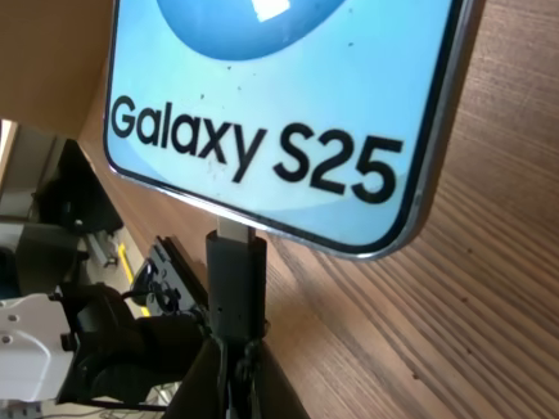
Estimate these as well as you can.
### What's the length of the vector from the point at (528, 393) to the point at (106, 258)? Report lengths in meters. Leave out the unit.
2.409

### distance from the point at (210, 359) to the point at (3, 10)? Report lengths in meters. Leave out the unit.
0.736

### Need to know if the point at (461, 133) is further from the camera than the point at (106, 258).
no

### Which of the point at (537, 198) or the point at (3, 10) is the shorter distance from the camera?
point at (537, 198)

### Estimate depth: the point at (210, 359). Report lengths in meters. Leave out the unit.
0.079

### camera to the point at (528, 393) distance pls
Report lengths in meters. Leave out the unit.
0.244

### What's the camera's distance to the point at (356, 278)? Report lengths in meters. Leave out the unit.
0.326

### The point at (356, 278) from the point at (537, 198), distance? Report lengths in meters. Leave out the unit.
0.129

